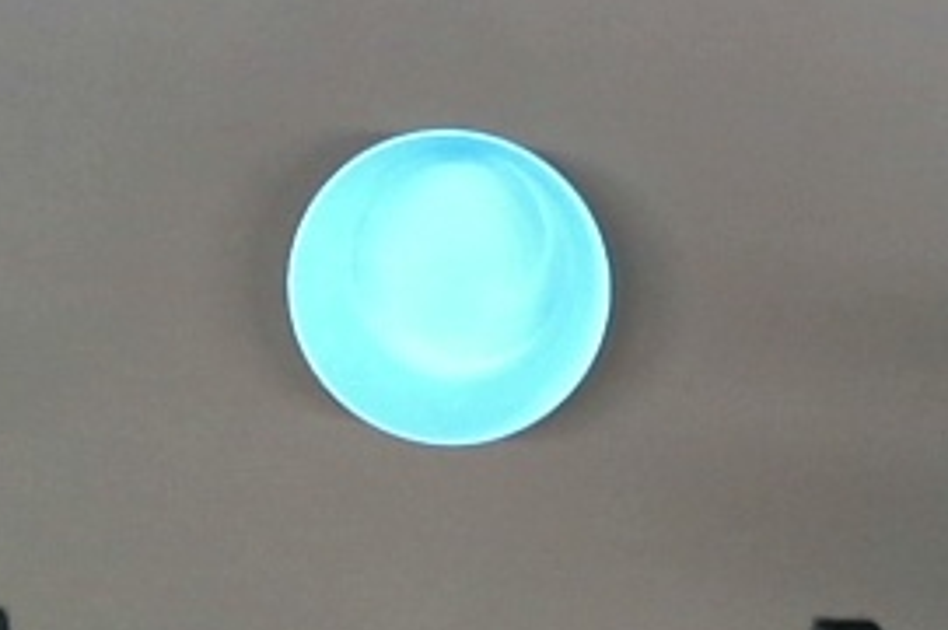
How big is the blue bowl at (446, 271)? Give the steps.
True size ≈ 12.3 cm
Opposite edges: (336, 174), (561, 399)
Size in pixels = √((561 - 336)² + (399 - 174)²) = 318 px
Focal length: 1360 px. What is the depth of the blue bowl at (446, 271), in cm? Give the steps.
Depth = focal length × true size / size in pixels = 1360 × 12.3 / 318 = 52.6 cm
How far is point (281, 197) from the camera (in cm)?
54.8
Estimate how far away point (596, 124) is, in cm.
53.9
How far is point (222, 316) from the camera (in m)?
0.555
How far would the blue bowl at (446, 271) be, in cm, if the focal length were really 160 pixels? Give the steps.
Depth = focal length × true size / size in pixels = 160 × 12.3 / 318 = 6.2 cm
